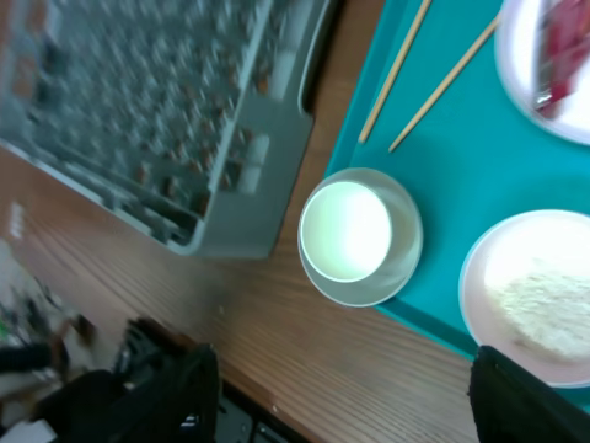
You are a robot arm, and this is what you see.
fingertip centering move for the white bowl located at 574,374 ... Right: 15.8 cm / down: 13.8 cm.
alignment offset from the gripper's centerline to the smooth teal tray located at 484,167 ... Right: 12.0 cm / down: 3.1 cm.
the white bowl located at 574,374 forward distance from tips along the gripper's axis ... 13.2 cm.
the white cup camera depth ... 31.0 cm.
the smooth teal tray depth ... 34.3 cm.
